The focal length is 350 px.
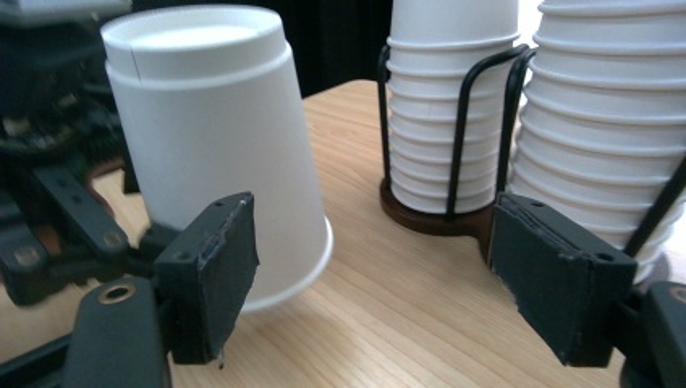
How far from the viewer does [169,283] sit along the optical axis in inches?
2.72

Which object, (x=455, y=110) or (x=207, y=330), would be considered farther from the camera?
(x=455, y=110)

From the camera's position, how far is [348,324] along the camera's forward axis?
0.209 meters

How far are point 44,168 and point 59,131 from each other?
0.016 meters

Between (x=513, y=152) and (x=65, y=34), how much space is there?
0.714 ft

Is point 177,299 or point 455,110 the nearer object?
point 177,299

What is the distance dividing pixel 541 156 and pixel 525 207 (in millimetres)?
113

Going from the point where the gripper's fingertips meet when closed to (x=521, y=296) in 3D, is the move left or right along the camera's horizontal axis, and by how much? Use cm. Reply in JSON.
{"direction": "right", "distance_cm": 3.5}

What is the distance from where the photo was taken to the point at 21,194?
13.5cm

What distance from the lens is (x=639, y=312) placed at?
0.063m

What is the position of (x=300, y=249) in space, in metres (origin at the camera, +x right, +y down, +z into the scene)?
(-0.020, 0.027, 0.175)

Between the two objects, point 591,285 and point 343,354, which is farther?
point 343,354

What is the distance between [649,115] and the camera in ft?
0.468

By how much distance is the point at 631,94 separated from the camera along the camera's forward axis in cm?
14.2

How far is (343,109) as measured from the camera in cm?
52.3

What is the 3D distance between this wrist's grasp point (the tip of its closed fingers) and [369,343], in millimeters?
114

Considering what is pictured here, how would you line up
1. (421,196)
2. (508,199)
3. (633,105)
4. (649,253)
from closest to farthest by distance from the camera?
(508,199), (633,105), (649,253), (421,196)

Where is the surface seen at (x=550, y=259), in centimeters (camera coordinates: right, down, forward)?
(4.5, 1.4, 7.4)

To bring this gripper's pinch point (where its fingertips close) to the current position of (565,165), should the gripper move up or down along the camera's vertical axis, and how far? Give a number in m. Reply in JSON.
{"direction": "up", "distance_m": 0.022}

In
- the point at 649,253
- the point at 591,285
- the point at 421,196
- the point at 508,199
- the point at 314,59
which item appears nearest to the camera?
the point at 591,285

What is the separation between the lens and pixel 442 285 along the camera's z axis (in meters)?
0.226

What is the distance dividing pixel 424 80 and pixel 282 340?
18.0 cm

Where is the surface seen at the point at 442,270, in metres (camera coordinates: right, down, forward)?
(0.068, 0.051, 0.237)

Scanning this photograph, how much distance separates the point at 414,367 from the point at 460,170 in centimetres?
12.9

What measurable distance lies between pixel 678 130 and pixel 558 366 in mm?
121

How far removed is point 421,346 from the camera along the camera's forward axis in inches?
7.57

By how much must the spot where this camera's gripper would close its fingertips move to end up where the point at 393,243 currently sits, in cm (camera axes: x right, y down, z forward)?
(3.1, 2.8, 15.2)
